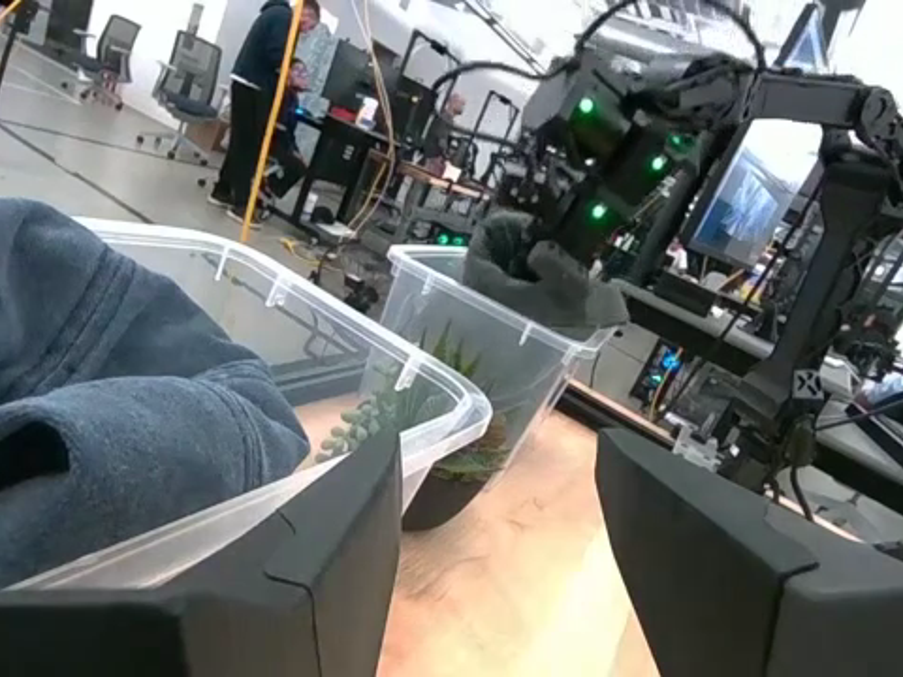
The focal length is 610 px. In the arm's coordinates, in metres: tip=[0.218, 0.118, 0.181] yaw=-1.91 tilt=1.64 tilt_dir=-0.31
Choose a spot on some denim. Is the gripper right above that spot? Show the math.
Denim: pixel (57, 412)
Where the gripper would land: (402, 637)
Gap right in the picture: about -0.076 m
Gap up in the picture: about 0.001 m
Picture right, in the arm's axes = (cos(yaw), sin(yaw)) = (cos(-1.91), sin(-1.91)) = (-0.333, -0.943)
Picture up, in the arm's axes = (-sin(yaw), cos(yaw)) = (0.943, -0.333)
Move = gap right * picture right + gap up * picture up = -0.076 * (-0.333, -0.943) + 0.001 * (0.943, -0.333) = (0.026, 0.071) m
New position = tip + move = (0.218, 0.118) + (0.026, 0.071) = (0.244, 0.189) m
Length of the move = sqrt(0.026^2 + 0.071^2) = 0.076 m
Lined up (within 0.02 m)? 0.076 >= 0.02, so no
